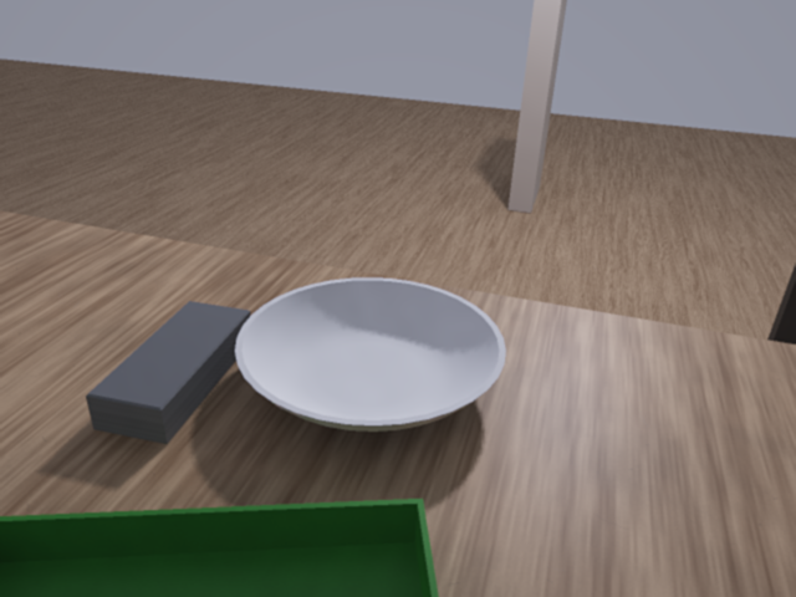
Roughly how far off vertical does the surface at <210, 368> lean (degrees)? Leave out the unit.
0
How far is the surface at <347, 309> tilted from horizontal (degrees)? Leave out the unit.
39
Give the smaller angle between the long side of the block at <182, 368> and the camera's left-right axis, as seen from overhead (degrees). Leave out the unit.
77
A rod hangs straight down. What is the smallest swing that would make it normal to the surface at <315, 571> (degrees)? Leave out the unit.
0
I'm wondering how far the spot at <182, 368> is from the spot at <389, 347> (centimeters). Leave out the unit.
10
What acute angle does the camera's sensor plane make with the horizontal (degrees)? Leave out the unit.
61
